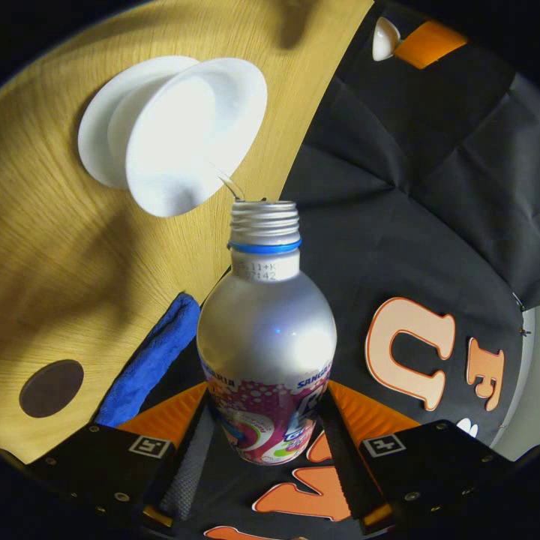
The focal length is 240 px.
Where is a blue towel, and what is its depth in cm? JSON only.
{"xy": [171, 334], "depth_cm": 29.1}
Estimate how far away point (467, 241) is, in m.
0.613
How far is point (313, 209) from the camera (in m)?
0.643
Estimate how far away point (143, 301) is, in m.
0.229
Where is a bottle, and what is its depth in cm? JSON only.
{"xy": [265, 327], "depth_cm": 8.2}
